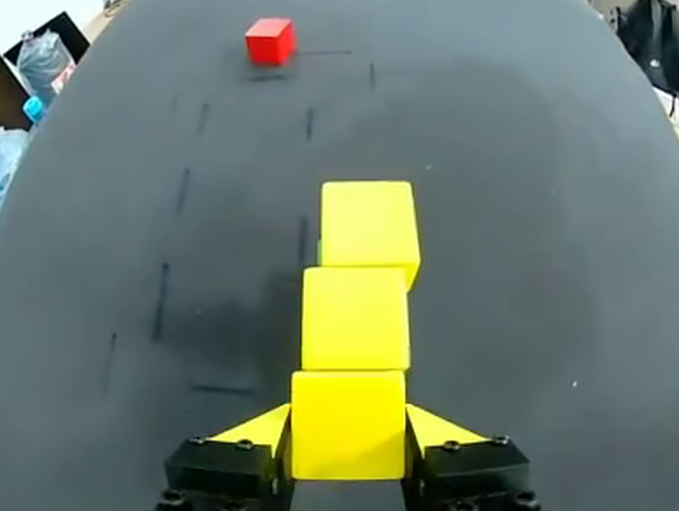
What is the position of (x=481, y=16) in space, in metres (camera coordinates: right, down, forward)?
(0.151, -0.260, 0.318)

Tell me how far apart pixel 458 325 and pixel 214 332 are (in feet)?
0.437

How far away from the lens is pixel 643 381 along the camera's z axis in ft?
0.552

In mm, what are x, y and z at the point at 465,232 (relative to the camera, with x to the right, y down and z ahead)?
(76, -14, 213)

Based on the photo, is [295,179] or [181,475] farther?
[295,179]

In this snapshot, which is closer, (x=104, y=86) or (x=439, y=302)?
(x=439, y=302)

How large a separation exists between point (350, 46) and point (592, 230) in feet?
0.808

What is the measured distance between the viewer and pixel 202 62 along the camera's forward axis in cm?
28.9

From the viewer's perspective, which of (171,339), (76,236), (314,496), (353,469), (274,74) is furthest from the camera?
(274,74)

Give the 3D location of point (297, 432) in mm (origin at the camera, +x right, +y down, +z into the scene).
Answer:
(-11, 47, 90)

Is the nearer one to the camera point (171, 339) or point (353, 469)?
point (353, 469)

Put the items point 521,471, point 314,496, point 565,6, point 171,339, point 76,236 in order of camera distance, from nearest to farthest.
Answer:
point 521,471
point 314,496
point 171,339
point 76,236
point 565,6

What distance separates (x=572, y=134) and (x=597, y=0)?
1.887 meters

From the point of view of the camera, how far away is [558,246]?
0.208 meters

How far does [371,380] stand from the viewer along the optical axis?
96 mm

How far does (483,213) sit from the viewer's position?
218mm

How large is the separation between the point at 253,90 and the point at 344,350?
240 millimetres

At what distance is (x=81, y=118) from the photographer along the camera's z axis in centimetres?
27.2

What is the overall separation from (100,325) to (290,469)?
171 millimetres

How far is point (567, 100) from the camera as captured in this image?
26.5 cm

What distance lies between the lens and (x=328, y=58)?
0.281m

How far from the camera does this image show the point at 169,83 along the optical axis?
279mm

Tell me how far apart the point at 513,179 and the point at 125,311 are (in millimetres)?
264
